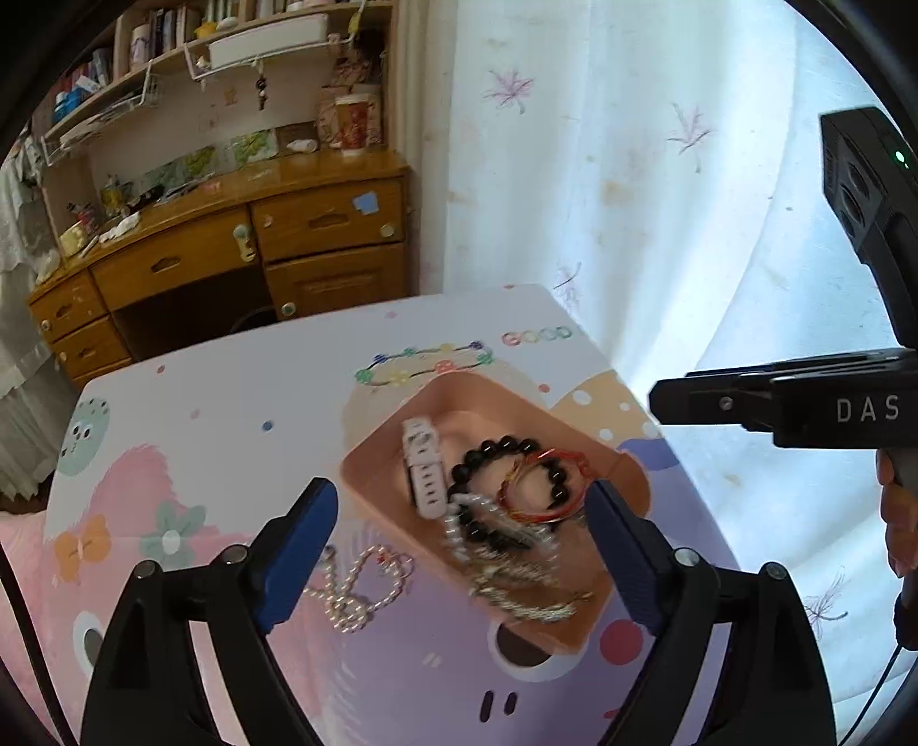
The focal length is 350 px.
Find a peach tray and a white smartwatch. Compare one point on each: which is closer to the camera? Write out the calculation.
Peach tray: at (459, 407), depth ≈ 29.0 cm
White smartwatch: at (423, 468), depth ≈ 20.1 cm
Depths: 20.1 < 29.0
Closer to the camera: white smartwatch
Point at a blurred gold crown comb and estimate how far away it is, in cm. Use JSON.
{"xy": [536, 610], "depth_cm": 14.7}
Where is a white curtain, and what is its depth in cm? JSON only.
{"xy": [603, 171], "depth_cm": 24.9}
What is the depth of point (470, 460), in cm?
24.9
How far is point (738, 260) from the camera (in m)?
0.198
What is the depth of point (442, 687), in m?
0.155
